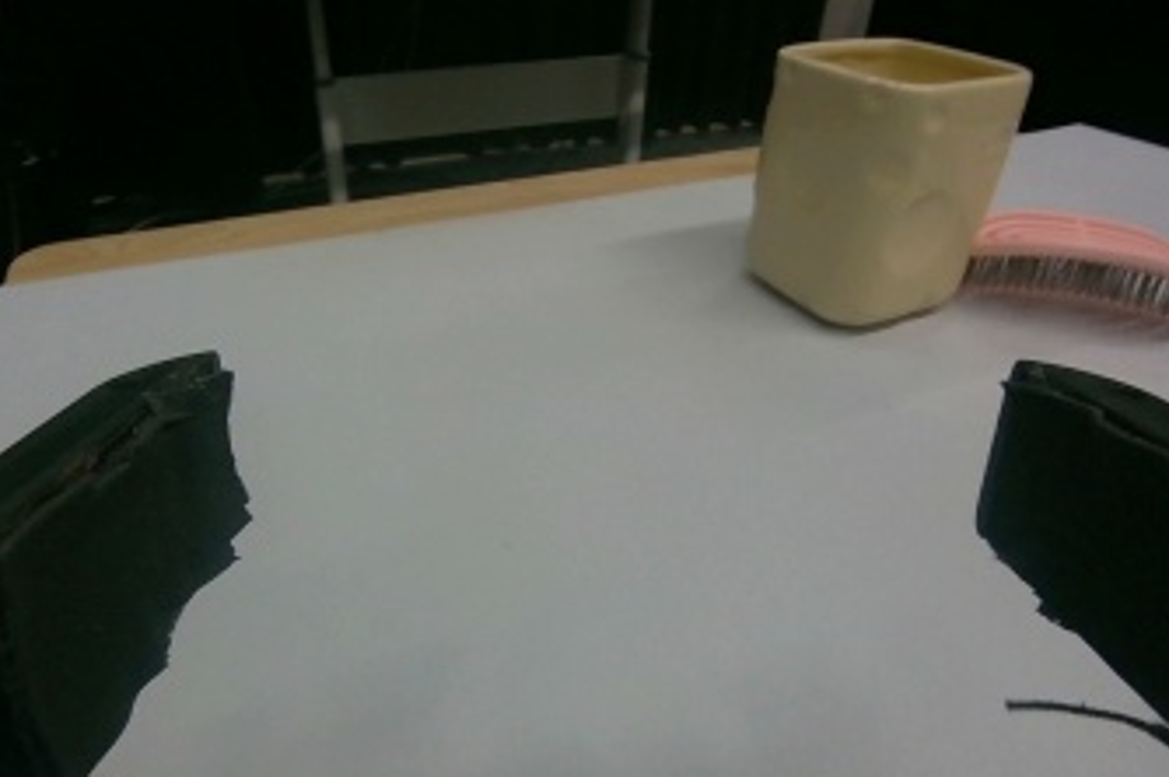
What does the yellow square cup measure across?
4.0 inches.
distance camera the white table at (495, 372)
12.5 inches.
how far the white table from the yellow square cup at (876, 183)
6.8 inches.
How big is the yellow square cup along its longest side?
5.6 inches.
